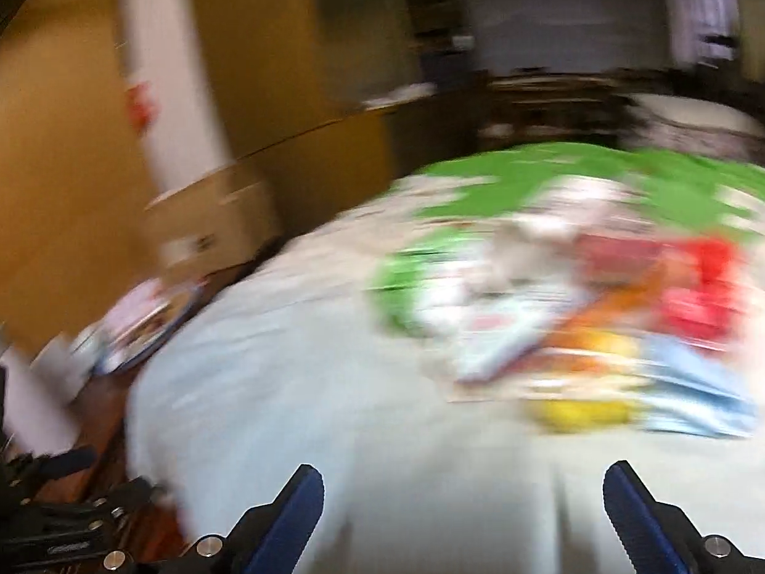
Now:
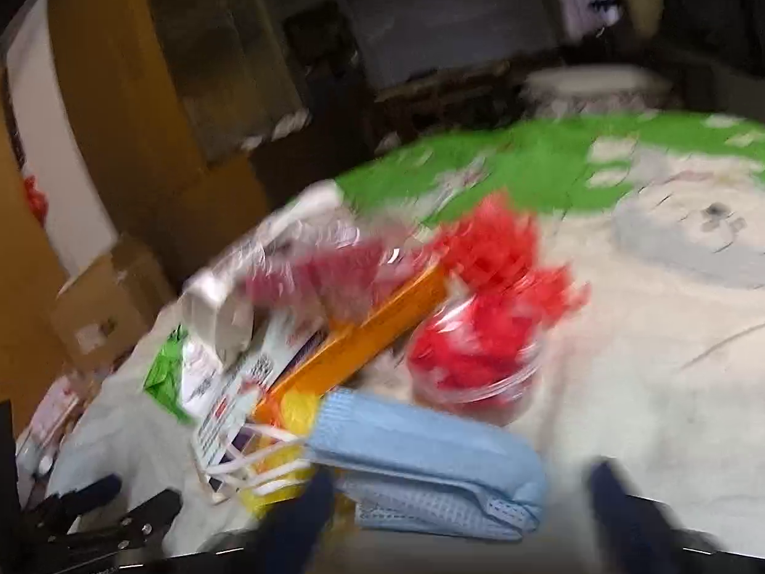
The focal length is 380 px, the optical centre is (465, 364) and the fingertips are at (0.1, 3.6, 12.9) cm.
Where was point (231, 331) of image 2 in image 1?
[543, 263]
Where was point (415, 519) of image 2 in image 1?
[688, 423]
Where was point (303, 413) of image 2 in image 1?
[618, 344]
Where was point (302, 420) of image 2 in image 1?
[620, 349]
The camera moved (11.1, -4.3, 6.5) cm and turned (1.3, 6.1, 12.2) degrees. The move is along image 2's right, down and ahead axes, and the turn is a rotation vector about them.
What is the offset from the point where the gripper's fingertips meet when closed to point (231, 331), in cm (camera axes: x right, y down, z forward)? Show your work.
Same point in image 1: (543, 263)
Lens distortion: too large to triangulate
Depth by eye ≈ 14.3 cm
Right of the camera ≈ -10.2 cm
Down from the camera ≈ -1.4 cm
Offset = (right, down, depth) - fingertips = (-10.2, -1.4, 14.3) - (0.1, 3.6, 12.9) = (-10.3, -5.0, 1.4) cm
Between the fingers? no
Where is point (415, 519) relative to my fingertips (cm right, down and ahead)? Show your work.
Same point in image 1: (688, 423)
Lens distortion: too large to triangulate
Depth by eye ≈ 11.4 cm
Right of the camera ≈ -1.6 cm
Down from the camera ≈ 5.0 cm
Offset = (right, down, depth) - fingertips = (-1.6, 5.0, 11.4) - (0.1, 3.6, 12.9) = (-1.7, 1.4, -1.5) cm
Between the fingers? yes
